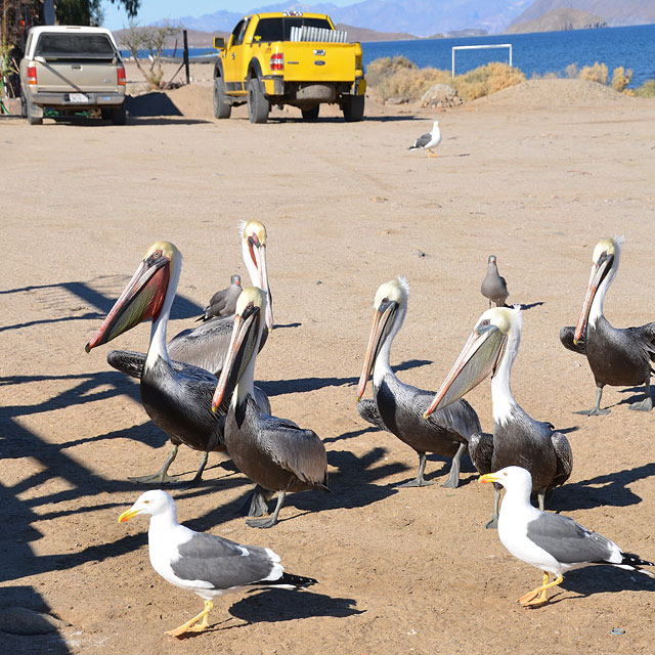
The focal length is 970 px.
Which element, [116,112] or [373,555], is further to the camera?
[116,112]

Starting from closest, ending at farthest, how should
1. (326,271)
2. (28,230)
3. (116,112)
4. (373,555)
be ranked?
(373,555) → (326,271) → (28,230) → (116,112)

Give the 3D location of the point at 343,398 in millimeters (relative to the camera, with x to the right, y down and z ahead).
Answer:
(107, 481, 6570)

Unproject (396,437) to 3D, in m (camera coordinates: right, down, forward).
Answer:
(0.41, 0.66, 5.79)

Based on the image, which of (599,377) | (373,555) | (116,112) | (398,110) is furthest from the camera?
(398,110)

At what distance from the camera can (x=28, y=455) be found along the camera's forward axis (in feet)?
18.1

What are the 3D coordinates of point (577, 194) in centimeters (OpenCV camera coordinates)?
(360, -190, 1396)

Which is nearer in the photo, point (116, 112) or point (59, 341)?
point (59, 341)

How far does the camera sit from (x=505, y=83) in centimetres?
3441

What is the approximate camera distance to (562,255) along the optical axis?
10.6 meters

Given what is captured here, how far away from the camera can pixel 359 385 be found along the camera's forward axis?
533cm

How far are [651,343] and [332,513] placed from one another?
2.56 meters

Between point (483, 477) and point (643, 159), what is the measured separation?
1425 centimetres

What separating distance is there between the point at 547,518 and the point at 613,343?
2440 millimetres

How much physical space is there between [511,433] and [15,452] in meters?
2.83

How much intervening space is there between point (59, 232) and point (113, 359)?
657 centimetres

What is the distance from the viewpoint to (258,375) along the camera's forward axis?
23.1 feet

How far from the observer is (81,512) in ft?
16.0

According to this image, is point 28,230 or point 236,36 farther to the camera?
point 236,36

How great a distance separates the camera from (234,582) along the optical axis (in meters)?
3.74

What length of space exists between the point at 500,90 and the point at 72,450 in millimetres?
28886

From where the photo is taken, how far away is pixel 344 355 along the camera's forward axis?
7.38 meters

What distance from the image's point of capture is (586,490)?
5.19 meters
